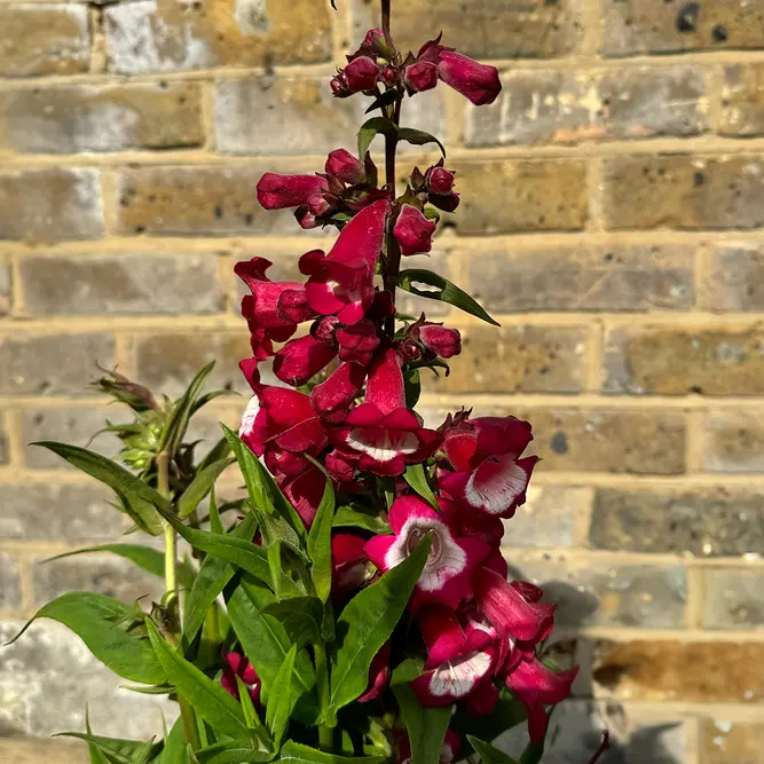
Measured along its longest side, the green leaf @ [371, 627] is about 12.3 centimeters.
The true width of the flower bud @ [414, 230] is 2.3 centimeters.
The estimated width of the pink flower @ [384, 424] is 6.1 centimeters.
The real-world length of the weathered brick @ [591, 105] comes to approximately 23.3 centimeters.
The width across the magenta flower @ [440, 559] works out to 6.4 centimeters.
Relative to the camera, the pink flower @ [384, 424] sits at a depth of 67.0 centimeters.
